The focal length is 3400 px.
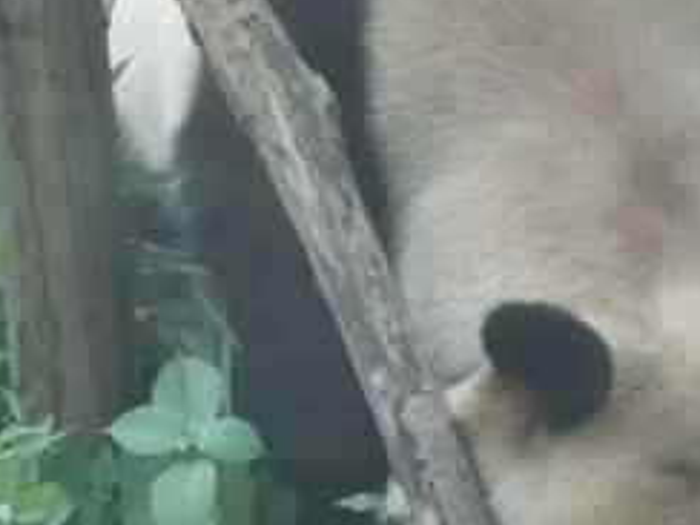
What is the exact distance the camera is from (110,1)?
5935 millimetres

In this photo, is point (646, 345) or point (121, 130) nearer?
point (646, 345)

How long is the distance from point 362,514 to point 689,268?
729mm

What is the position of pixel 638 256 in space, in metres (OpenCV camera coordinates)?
(0.42, -0.01, 4.93)

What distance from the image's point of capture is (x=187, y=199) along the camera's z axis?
548cm

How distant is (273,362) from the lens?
5309 mm

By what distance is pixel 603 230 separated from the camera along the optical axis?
4942 mm

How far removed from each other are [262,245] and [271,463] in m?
0.35

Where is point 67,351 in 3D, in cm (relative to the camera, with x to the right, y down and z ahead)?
(-43, 14, 524)

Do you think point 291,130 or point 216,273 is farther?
point 216,273

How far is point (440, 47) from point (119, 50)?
1097 mm

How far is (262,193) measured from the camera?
536 cm

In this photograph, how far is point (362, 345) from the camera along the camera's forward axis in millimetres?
4477

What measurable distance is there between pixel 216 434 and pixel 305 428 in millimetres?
392

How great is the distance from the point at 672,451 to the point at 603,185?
0.48 meters

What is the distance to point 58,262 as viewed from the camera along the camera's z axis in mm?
5214

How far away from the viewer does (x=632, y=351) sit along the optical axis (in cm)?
478

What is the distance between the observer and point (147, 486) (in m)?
5.06

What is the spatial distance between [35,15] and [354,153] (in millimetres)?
557

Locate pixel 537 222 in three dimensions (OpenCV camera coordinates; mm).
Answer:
(276, -59, 4991)
